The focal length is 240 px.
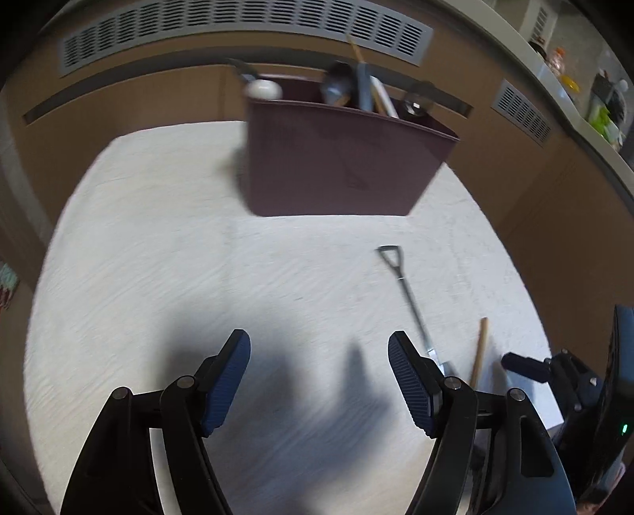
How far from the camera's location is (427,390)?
69mm

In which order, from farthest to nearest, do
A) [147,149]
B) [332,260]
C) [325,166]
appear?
[147,149] → [332,260] → [325,166]

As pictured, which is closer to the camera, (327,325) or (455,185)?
(327,325)

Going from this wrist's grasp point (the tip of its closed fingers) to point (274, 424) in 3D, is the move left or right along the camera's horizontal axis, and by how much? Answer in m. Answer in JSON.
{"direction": "left", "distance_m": 0.025}

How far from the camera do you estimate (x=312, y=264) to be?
0.188 metres

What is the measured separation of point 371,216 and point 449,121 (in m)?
0.326

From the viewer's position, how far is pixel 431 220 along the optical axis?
0.258 meters

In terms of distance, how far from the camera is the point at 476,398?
0.198 ft

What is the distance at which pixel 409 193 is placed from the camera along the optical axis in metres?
0.221

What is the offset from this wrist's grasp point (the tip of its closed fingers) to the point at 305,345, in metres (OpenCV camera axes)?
(-0.008, 0.015, 0.021)

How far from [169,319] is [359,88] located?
0.233 m

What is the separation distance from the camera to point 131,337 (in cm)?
12.3

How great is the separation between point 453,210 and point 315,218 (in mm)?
202

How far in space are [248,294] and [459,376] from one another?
175mm

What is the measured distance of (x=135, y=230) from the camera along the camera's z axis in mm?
167

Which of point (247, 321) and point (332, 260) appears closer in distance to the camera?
point (247, 321)

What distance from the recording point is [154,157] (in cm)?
22.4

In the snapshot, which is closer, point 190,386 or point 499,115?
point 190,386

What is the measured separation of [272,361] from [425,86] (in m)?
0.287

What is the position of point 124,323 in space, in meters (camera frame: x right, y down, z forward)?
(-0.133, 0.038, 0.126)

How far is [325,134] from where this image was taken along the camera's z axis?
0.148 metres

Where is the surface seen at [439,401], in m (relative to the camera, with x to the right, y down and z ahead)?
(0.041, 0.045, 0.065)

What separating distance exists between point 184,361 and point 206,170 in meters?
0.193

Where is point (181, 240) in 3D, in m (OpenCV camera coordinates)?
(-0.109, -0.022, 0.173)

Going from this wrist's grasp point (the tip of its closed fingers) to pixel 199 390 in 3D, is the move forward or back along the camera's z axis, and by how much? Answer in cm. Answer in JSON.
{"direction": "back", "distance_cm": 6.3}

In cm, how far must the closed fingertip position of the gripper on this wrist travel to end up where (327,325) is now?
3.3

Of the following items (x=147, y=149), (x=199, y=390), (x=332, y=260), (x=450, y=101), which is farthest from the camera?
(x=450, y=101)
